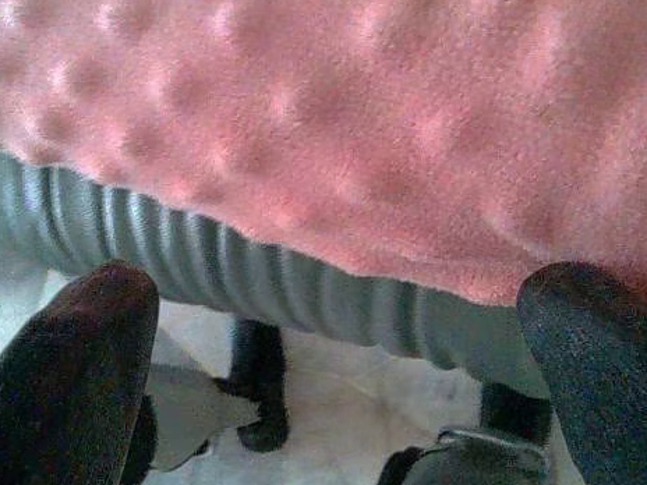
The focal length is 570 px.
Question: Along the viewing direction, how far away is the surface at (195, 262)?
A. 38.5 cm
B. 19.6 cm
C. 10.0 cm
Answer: B. 19.6 cm

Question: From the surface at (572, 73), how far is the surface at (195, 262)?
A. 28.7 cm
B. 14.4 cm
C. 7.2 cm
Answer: B. 14.4 cm

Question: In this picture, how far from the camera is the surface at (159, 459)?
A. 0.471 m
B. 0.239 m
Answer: A. 0.471 m

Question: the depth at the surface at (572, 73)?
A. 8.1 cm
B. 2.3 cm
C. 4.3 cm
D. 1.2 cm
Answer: A. 8.1 cm

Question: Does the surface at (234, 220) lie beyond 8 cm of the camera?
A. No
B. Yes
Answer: B. Yes

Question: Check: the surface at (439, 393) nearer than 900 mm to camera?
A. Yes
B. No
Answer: A. Yes

